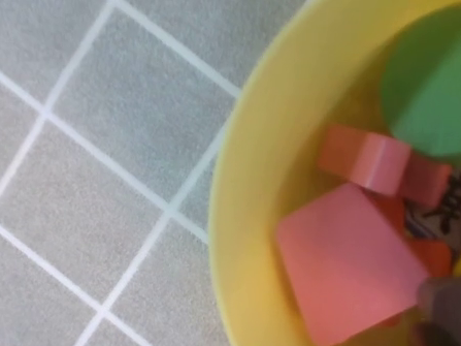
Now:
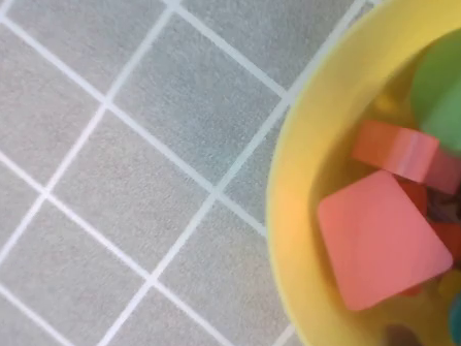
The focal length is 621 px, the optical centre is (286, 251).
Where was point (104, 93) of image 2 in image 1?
[42, 101]
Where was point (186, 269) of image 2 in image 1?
[140, 297]
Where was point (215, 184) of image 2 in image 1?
[168, 201]
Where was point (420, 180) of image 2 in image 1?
[392, 192]
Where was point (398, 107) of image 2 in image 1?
[369, 108]
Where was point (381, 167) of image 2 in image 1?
[347, 179]
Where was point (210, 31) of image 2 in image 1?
[156, 28]
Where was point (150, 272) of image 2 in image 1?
[100, 302]
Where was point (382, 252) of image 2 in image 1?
[353, 277]
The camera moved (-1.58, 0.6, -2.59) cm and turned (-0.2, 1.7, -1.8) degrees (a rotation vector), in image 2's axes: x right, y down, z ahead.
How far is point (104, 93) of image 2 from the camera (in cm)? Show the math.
Same point in image 1: (42, 101)
Lens distortion: small
With the camera's turn undone = (42, 101) rotated by (0.2, -1.7, 1.8) degrees = (25, 89)
Shift in x = 25 - 104 = -79 px
Pixels from centre = 25 - 286 = -261 px
Depth = (focal length * move right - pixels from centre * move ahead) / shift = (621 * (-1.58) - (-261) * (-2.59)) / (-79) = (-981.18 - 675.99) / (-79) = -1657.17 / (-79) = 21.0 cm
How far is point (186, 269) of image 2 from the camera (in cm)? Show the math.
Same point in image 1: (140, 297)
Lens distortion: small
With the camera's turn undone = (140, 297) rotated by (0.2, -1.7, 1.8) degrees = (119, 290)
Shift in x = 119 - 186 = -67 px
Pixels from centre = 119 - 286 = -167 px
Depth = (focal length * move right - pixels from centre * move ahead) / shift = (621 * (-1.58) - (-167) * (-2.59)) / (-67) = (-981.18 - 432.53) / (-67) = -1413.71 / (-67) = 21.1 cm
